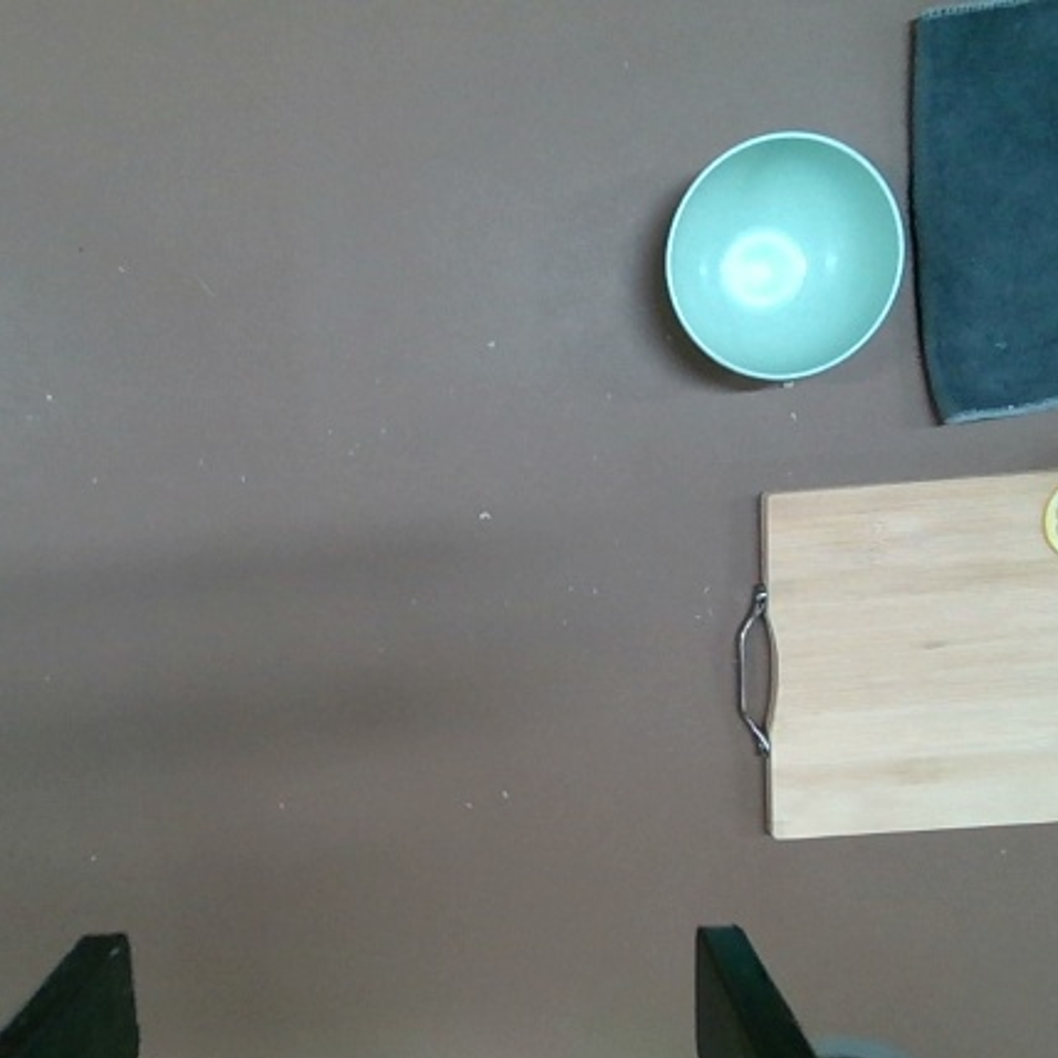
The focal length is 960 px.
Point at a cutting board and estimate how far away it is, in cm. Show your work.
Pixel: (955, 666)
Edges: (1004, 478), (1025, 821)
Apparent size = √((1025 − 1004)² + (821 − 478)²) = 344 px
True size ≈ 23.3 cm
Depth = focal length × true size / apparent size = 960 × 23.3 / 344 = 65.0 cm
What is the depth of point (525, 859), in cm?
67.1
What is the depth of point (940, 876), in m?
0.66
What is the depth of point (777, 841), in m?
0.66
